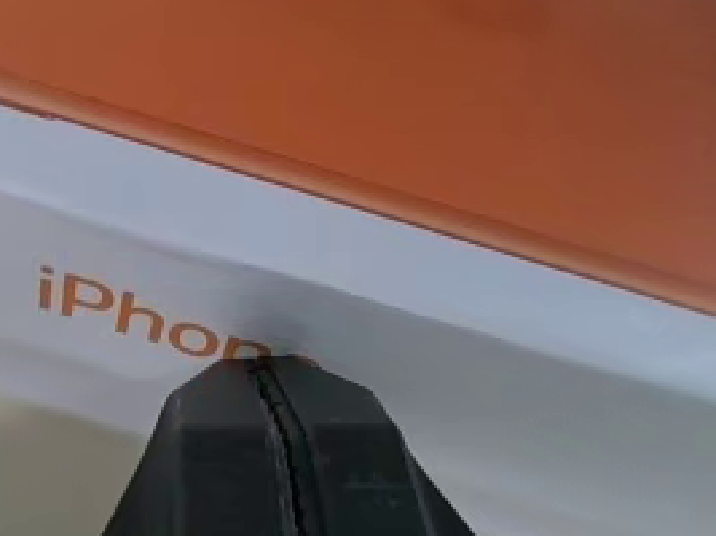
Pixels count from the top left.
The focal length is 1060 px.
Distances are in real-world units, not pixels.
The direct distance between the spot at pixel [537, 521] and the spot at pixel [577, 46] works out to 5.1 cm.
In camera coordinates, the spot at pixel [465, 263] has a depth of 9.4 cm.
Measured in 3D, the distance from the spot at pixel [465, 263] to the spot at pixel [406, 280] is 0.6 cm.
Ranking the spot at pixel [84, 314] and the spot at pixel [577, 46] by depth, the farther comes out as the spot at pixel [577, 46].
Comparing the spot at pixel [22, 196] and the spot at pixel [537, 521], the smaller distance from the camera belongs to the spot at pixel [22, 196].
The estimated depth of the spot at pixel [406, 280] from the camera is 9.1 cm.
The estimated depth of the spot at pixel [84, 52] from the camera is 9.5 cm.
